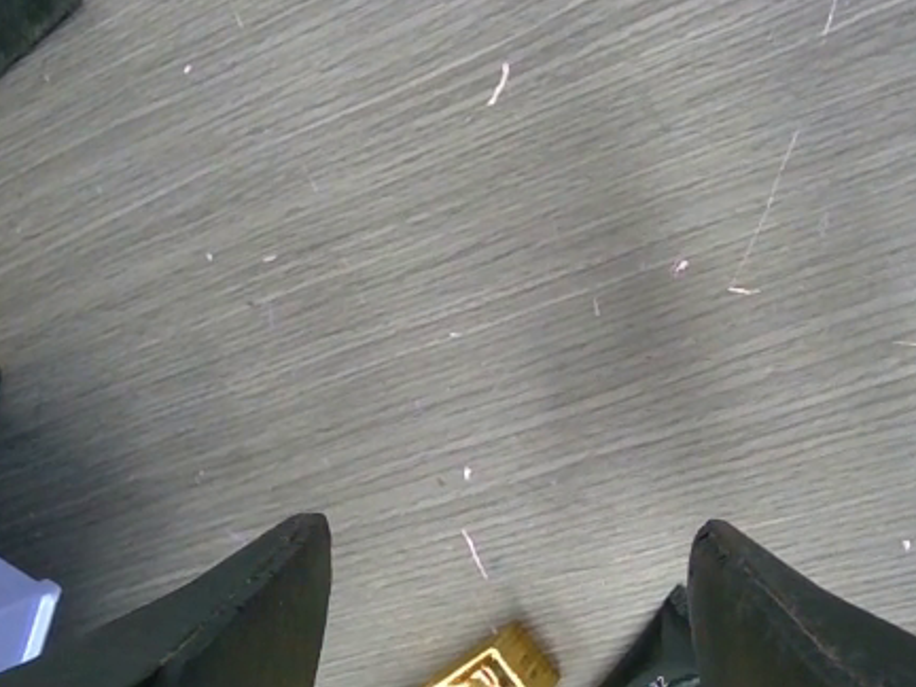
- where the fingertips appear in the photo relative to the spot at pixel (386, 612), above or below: above
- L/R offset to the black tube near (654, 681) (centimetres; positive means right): +4
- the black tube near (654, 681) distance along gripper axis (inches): 1
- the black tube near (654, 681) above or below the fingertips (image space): below
